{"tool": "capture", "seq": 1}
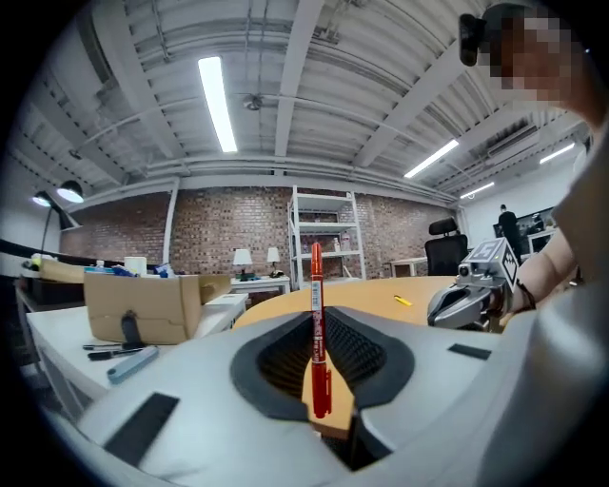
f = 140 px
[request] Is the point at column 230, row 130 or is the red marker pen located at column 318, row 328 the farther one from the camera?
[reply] Of the point at column 230, row 130 and the red marker pen located at column 318, row 328, the one sitting further away is the point at column 230, row 130.
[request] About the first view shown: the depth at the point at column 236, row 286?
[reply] The distance between the lens and the point at column 236, row 286 is 1.37m.
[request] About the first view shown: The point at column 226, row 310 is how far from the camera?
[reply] Relative to the camera, the point at column 226, row 310 sits at a depth of 0.44m.
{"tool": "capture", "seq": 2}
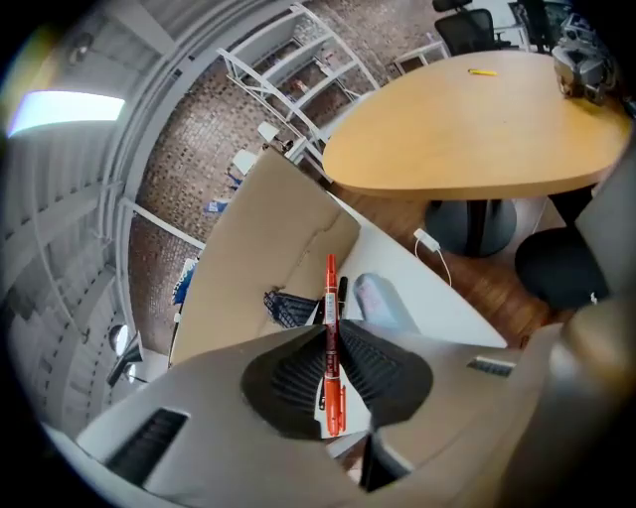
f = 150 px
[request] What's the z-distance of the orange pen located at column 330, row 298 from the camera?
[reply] From where the picture was taken, the orange pen located at column 330, row 298 is about 0.11m away.
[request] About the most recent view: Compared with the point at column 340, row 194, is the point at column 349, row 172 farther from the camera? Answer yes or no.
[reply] No.
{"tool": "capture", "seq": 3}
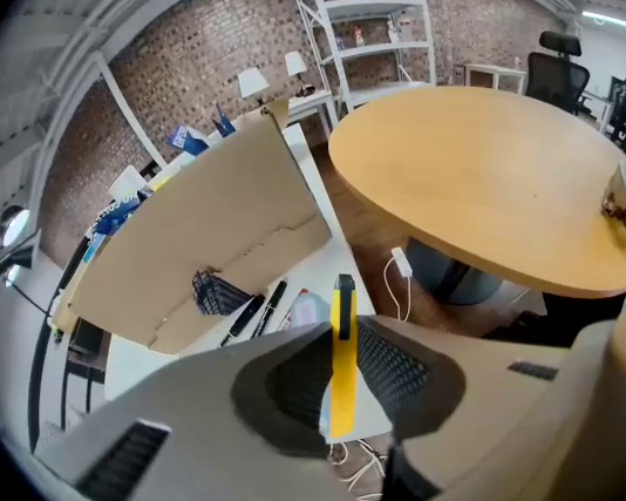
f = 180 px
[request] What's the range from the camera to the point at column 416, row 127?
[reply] The z-distance from the camera to the point at column 416, row 127 is 0.31m.
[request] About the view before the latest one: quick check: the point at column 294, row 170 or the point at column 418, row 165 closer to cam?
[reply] Comparing the point at column 294, row 170 and the point at column 418, row 165, the smaller distance from the camera belongs to the point at column 294, row 170.
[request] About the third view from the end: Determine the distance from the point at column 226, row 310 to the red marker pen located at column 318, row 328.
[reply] The 3D distance between the point at column 226, row 310 and the red marker pen located at column 318, row 328 comes to 0.52m.
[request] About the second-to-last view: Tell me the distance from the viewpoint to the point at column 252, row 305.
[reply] Seen from the camera, the point at column 252, row 305 lies at a depth of 0.12m.
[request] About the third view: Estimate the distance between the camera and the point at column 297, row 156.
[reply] Measured from the camera, the point at column 297, row 156 is 0.38m away.
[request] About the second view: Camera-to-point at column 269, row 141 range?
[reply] The z-distance from the camera to the point at column 269, row 141 is 1.22m.
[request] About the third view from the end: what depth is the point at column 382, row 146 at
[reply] The distance from the camera to the point at column 382, row 146 is 2.05m.
